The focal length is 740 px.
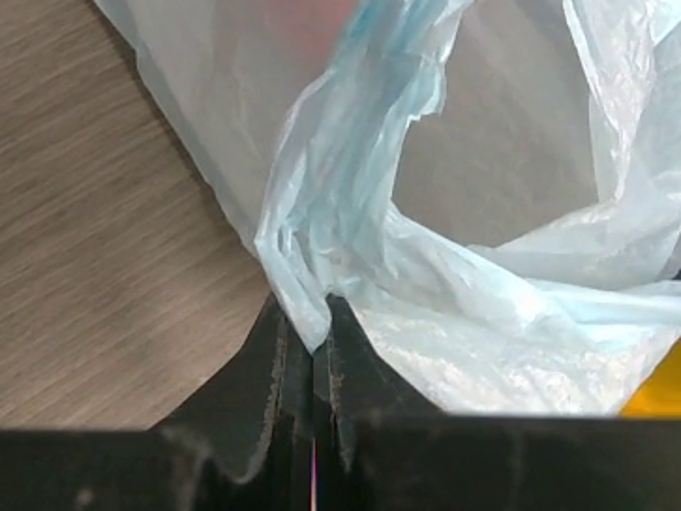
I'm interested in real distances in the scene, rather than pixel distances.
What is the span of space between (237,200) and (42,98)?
9.3 cm

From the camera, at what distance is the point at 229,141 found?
298mm

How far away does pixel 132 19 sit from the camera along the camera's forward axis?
30.7 cm

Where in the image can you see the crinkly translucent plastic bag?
(550, 138)

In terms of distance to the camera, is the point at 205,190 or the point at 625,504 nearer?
the point at 625,504

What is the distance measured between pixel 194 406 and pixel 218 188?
231 mm

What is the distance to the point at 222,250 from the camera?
0.325m

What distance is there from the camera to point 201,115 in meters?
0.303

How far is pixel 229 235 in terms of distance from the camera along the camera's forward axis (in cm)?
32.6

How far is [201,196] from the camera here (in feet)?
1.058

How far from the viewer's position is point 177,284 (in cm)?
31.8

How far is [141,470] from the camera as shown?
0.034 metres

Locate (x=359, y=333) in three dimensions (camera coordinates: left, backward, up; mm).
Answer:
(-3, -119, -12)

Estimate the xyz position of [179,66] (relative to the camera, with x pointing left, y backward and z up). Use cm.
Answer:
(6.7, -30.2, 7.9)

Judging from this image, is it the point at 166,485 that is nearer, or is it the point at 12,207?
the point at 166,485

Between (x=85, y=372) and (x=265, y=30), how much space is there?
0.158 metres

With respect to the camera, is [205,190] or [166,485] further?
[205,190]
